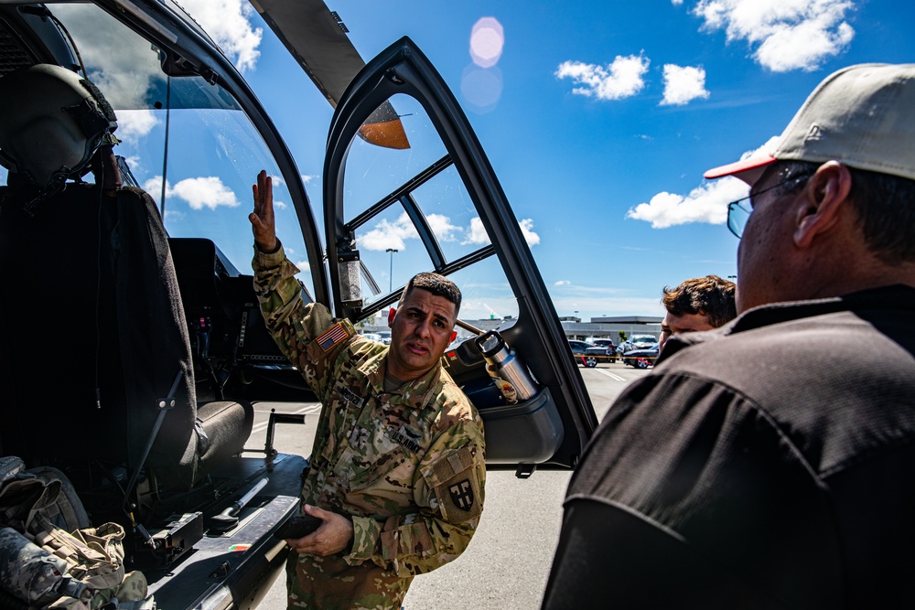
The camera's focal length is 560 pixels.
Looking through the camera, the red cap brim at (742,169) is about 20.9 in away.
